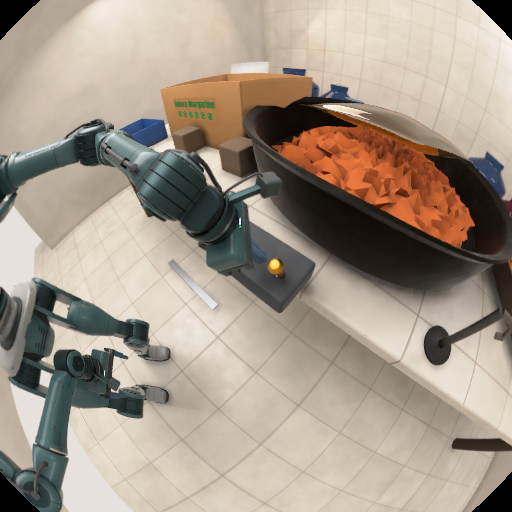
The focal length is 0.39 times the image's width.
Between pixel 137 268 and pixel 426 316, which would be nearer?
pixel 426 316

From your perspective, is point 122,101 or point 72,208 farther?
point 72,208

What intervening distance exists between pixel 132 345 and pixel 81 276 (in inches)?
52.83

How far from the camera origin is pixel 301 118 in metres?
0.892

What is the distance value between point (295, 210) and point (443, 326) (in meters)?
0.537

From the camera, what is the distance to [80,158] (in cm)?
25.9

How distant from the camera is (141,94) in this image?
1496mm

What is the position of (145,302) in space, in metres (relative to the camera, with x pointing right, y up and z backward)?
(-0.758, -0.319, -1.215)

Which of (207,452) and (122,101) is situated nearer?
(207,452)

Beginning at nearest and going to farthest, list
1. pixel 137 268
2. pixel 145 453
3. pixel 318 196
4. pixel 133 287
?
pixel 318 196, pixel 145 453, pixel 133 287, pixel 137 268

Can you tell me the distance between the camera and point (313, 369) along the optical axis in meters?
0.953

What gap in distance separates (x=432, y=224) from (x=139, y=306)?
1595 millimetres

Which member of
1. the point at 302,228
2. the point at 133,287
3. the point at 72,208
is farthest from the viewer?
the point at 72,208

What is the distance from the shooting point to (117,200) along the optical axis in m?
1.956

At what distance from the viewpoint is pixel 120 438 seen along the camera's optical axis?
656 millimetres

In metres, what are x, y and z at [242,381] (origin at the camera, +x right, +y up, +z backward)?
(-0.072, -0.671, -0.934)

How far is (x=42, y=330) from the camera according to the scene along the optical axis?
0.317 m

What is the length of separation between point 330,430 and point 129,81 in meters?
3.366

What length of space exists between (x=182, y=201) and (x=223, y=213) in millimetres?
54

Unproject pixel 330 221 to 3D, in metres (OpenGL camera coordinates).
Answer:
(0.155, 0.072, -0.396)

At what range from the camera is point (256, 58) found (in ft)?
6.977

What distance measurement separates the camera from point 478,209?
19.45 inches

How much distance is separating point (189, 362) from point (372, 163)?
4.156ft
